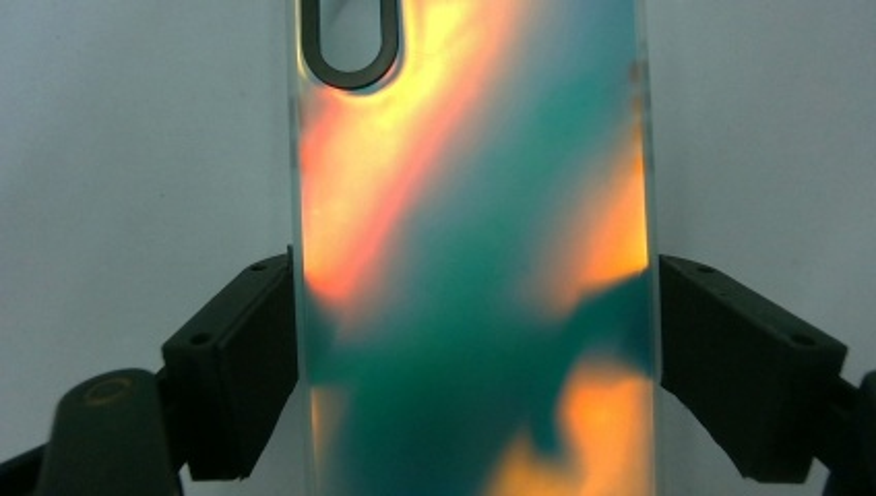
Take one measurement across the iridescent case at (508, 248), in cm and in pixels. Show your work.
Physical size: about 6.5 cm
Opposite edges: (296, 248), (649, 248)
Size in the image = 649 - 296 = 353 px
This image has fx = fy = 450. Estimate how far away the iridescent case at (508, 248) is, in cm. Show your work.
Depth = focal length * physical size / size in the image = 450 * 6.5 / 353 = 8.3 cm
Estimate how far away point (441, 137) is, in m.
0.083
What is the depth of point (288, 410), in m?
0.088
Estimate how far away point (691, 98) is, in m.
0.102
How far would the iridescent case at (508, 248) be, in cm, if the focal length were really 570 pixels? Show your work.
Depth = focal length * physical size / size in the image = 570 * 6.5 / 353 = 10.5 cm
